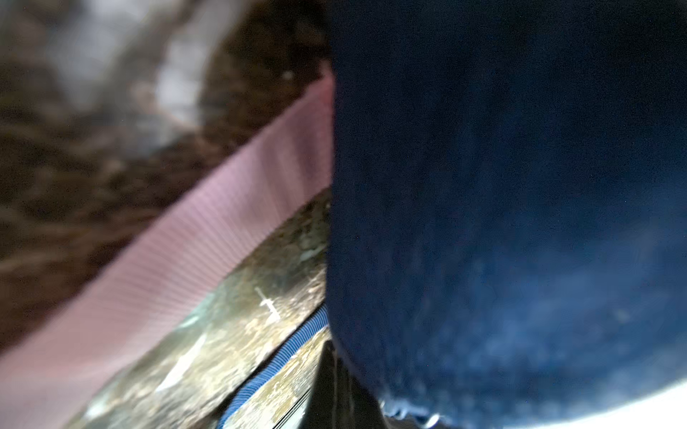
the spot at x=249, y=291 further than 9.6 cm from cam No
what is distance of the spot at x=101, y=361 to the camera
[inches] 1.7 in
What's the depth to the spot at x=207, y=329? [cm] 6.8 cm
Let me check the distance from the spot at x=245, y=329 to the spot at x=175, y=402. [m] 0.029 m
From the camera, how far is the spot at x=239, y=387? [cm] 11.7 cm
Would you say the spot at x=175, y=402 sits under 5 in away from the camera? Yes
